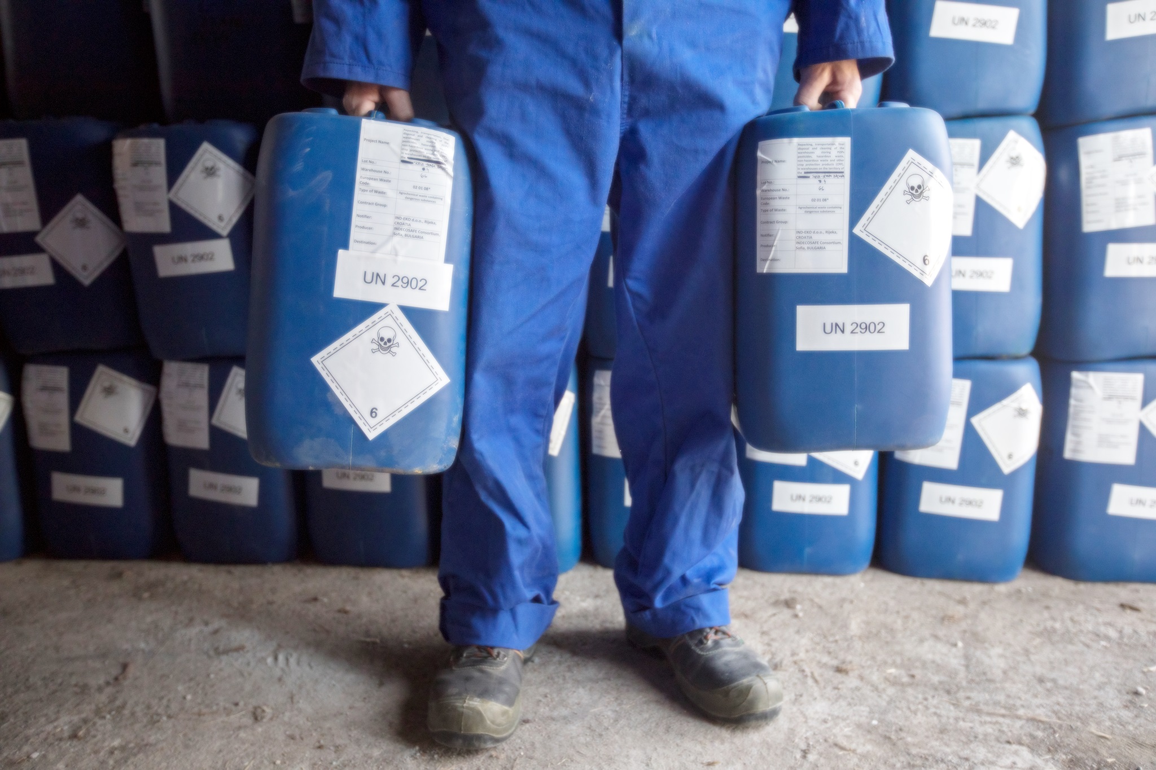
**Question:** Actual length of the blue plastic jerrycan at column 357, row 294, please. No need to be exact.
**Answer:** Somewhere around 0.4 m.

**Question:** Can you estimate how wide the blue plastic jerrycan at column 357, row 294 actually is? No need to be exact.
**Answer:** Around 0.3 m, I'd say.

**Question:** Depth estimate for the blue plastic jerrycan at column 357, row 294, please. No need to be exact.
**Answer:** Maybe 1.2 m.

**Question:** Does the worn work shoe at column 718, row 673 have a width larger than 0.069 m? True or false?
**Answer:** true

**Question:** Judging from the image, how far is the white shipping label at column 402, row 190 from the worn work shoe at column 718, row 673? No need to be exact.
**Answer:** About 0.8 m apart.

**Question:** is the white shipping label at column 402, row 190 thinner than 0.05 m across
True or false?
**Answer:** false

